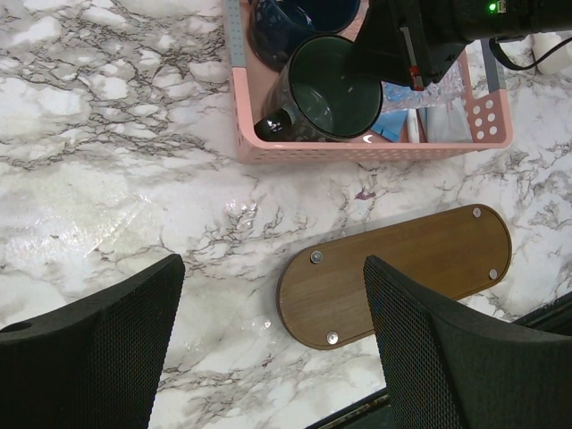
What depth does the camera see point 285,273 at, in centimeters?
32.5 centimeters.

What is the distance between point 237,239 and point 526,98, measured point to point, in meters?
0.479 meters.

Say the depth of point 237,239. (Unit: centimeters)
33.9 centimeters.

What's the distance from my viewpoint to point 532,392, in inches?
2.1 inches.

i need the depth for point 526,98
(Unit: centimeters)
51.1 centimeters.

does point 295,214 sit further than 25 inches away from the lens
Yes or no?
No.

